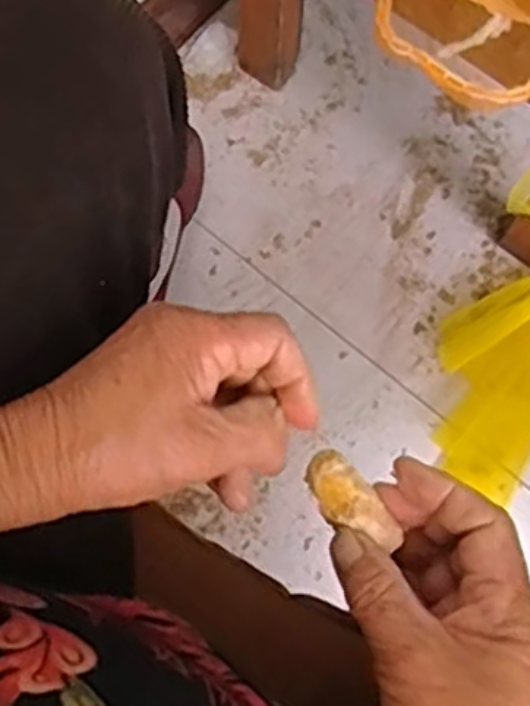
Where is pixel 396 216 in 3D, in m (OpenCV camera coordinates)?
(0.128, -0.134, 0.862)

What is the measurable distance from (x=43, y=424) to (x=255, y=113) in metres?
0.637

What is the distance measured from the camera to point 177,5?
2.808 feet

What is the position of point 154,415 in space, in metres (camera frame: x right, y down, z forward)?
(-0.039, 0.021, 0.324)

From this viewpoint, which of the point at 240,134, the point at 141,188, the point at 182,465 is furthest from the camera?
the point at 240,134

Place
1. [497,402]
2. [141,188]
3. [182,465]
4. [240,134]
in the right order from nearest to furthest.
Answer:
[182,465] < [141,188] < [497,402] < [240,134]

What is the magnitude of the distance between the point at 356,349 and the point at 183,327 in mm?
513

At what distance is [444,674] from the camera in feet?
1.037

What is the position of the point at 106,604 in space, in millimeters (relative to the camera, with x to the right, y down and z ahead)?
(-61, 95, 359)

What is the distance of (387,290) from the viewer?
846 mm

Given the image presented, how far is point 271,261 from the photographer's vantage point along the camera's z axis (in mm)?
855

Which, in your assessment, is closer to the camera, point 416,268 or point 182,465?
point 182,465

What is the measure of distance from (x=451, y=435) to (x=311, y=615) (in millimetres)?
343

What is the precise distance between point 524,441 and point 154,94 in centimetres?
53.7

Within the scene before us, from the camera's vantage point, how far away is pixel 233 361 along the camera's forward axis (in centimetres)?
34.3

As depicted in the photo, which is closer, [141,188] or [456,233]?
[141,188]

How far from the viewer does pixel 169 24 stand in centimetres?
87.2

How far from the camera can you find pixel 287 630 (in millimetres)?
486

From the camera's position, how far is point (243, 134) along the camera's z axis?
2.911ft

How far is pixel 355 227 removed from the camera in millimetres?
862

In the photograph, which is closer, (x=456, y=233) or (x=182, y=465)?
(x=182, y=465)

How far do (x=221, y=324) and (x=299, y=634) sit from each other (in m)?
0.219
